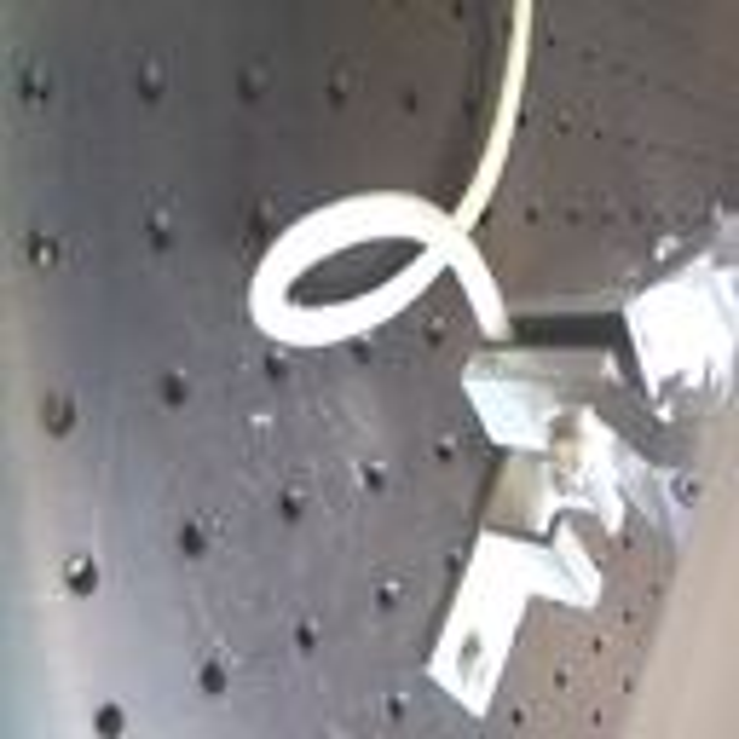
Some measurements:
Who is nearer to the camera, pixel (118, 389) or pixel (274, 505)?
pixel (118, 389)
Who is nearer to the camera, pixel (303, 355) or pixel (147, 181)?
pixel (147, 181)
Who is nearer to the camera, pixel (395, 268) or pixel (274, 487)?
pixel (274, 487)
